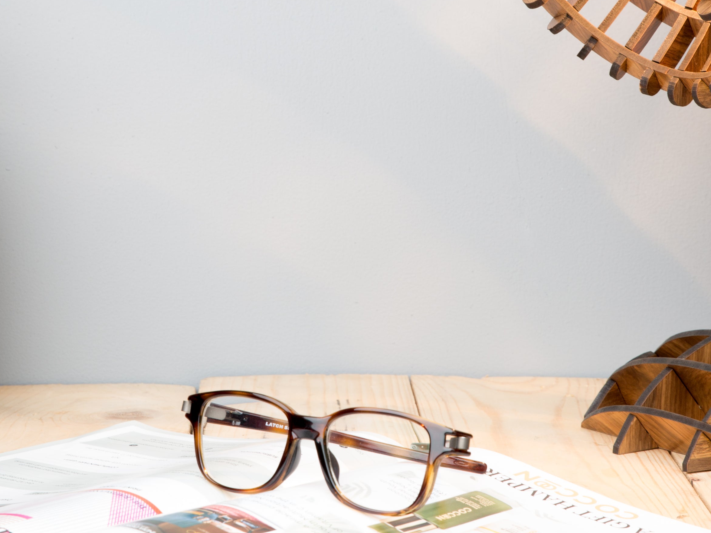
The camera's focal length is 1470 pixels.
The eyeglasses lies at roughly 70.3 cm from the camera.
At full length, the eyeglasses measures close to 13.2 cm.
